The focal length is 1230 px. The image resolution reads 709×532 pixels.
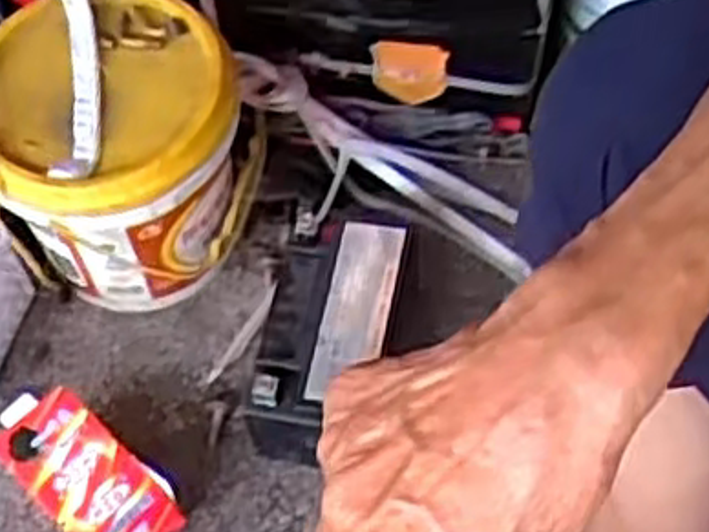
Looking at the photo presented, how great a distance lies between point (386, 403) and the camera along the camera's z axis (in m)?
0.369

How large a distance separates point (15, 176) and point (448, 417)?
0.473 metres

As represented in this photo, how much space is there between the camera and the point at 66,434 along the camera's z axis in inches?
30.80

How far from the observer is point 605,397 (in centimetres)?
34.0

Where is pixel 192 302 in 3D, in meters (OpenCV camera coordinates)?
(-0.119, 0.027, 0.900)

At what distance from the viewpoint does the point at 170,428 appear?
2.807 ft

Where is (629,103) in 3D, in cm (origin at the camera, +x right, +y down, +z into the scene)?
(9.6, -5.6, 43.6)

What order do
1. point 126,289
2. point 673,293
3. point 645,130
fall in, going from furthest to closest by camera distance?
point 126,289
point 645,130
point 673,293

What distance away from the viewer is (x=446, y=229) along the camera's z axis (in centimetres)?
90.2

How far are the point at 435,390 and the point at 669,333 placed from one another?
6.8 cm

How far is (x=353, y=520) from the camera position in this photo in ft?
1.180

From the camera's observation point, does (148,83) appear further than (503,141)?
No

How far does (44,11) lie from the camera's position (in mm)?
824

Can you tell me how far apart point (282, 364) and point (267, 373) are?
15 mm

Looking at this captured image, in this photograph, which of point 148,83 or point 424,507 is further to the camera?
point 148,83

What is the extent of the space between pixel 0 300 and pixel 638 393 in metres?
0.607

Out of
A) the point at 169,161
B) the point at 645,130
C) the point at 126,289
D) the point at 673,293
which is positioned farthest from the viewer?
the point at 126,289

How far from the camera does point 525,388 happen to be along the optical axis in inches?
13.60

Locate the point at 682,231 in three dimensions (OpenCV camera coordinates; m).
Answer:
(0.094, -0.010, 0.357)

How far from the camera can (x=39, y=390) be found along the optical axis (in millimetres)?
871

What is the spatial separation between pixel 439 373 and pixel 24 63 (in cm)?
52.5

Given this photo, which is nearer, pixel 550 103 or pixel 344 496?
pixel 344 496

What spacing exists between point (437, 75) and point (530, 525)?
596 mm
